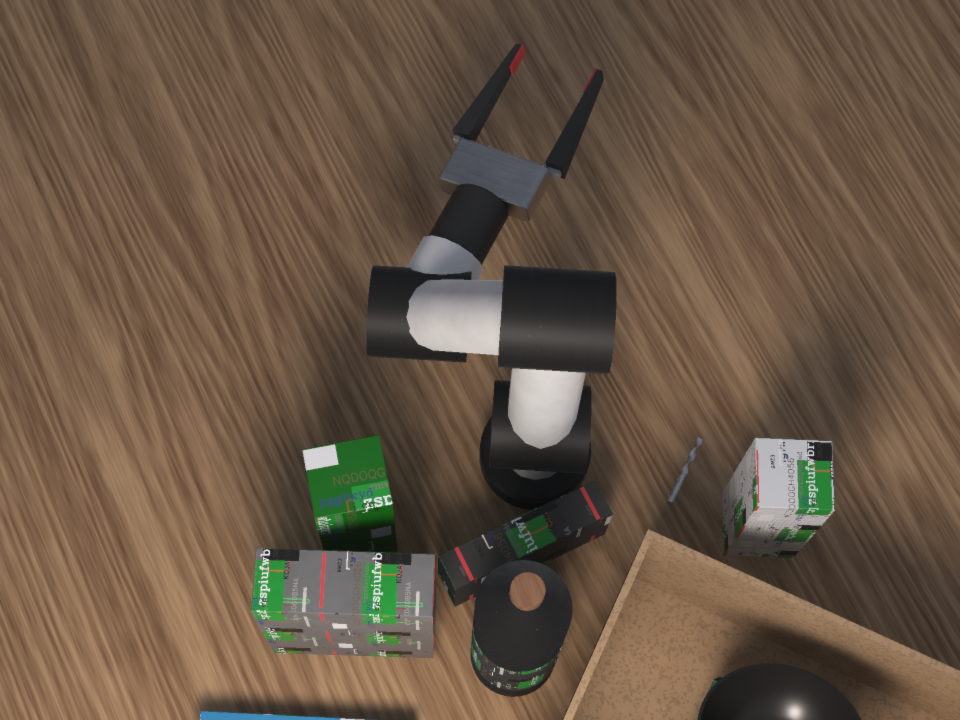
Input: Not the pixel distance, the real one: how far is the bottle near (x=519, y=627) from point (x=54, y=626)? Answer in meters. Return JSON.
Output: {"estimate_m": 0.54}
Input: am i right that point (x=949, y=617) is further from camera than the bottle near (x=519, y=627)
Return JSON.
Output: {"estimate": true}
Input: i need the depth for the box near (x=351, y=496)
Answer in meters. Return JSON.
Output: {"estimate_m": 1.53}
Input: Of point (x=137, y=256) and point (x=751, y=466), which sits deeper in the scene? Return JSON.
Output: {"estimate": "point (x=137, y=256)"}
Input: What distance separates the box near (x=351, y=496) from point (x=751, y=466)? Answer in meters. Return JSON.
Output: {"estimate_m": 0.39}
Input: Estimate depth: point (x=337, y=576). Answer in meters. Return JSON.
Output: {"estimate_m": 1.51}
